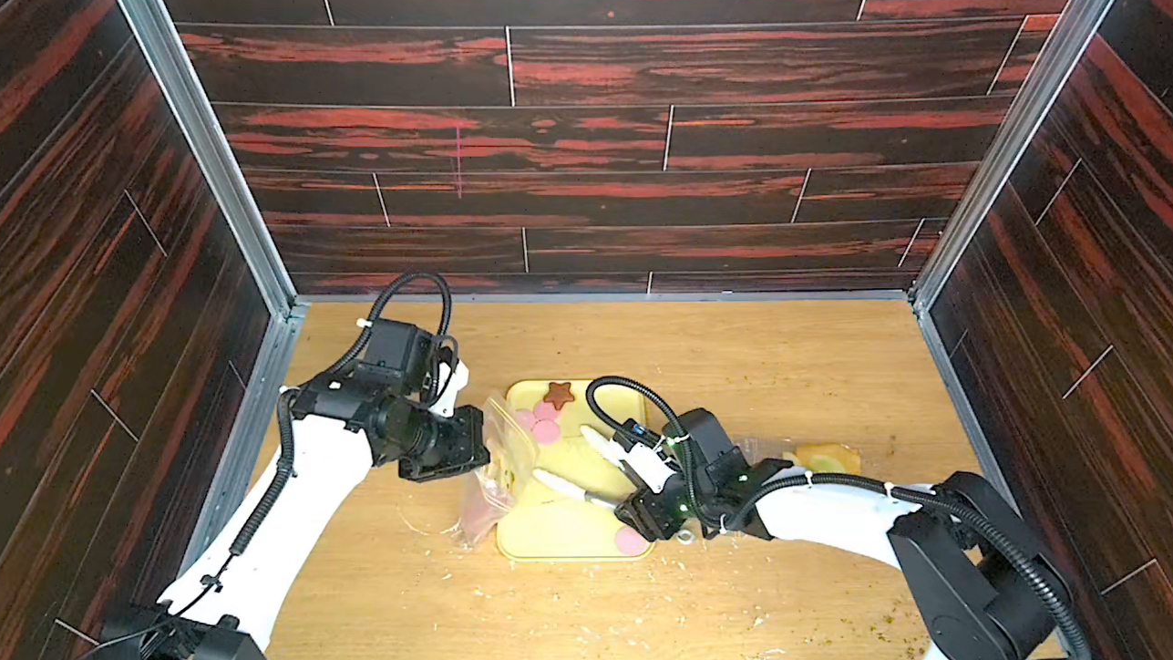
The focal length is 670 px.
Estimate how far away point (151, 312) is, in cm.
88.4
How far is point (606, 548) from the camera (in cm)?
91.7
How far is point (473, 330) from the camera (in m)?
1.179
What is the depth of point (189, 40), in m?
0.886
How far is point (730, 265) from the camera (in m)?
1.193
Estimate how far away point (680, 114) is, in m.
0.948
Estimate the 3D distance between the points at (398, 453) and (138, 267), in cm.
49.0
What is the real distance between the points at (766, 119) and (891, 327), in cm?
45.7
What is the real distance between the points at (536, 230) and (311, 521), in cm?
71.6
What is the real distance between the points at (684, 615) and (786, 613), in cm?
13.3
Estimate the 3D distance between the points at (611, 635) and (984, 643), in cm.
46.9
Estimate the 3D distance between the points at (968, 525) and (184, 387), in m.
0.975
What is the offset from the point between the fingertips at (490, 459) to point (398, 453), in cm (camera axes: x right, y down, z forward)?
-7.3, -2.8, -14.7
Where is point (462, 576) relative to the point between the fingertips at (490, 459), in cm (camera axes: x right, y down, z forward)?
-5.0, 17.2, 9.8
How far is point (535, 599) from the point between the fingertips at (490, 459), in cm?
21.4
